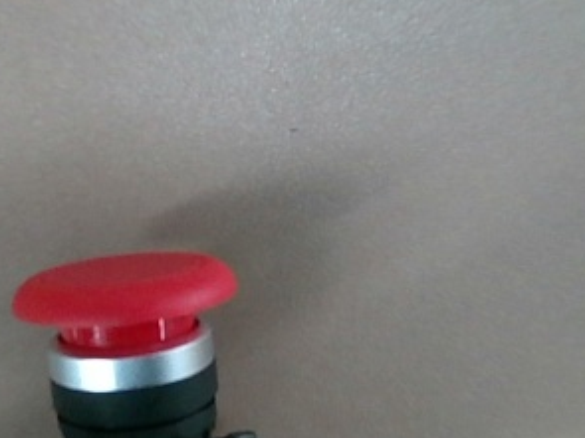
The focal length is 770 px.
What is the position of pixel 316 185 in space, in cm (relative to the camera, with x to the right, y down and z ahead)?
(0.5, -0.7, 16.6)

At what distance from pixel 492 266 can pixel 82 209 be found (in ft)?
0.295

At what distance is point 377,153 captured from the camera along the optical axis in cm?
16.7

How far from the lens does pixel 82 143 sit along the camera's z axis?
0.159 m

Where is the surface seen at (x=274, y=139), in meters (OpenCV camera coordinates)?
(-0.004, -0.017, 0.164)

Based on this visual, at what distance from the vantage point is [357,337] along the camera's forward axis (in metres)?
0.171

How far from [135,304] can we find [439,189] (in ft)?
0.251

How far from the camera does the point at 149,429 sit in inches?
4.94

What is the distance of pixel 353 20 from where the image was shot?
16.3 cm

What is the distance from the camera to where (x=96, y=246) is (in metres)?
0.162

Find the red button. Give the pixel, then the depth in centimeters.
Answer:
[125, 290], 12.2 centimeters

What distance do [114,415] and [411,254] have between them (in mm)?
76

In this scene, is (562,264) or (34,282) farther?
(562,264)

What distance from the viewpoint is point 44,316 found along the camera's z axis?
0.399ft

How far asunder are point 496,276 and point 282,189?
5.1cm

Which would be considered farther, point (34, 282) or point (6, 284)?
point (6, 284)

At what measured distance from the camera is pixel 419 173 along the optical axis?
0.168 meters
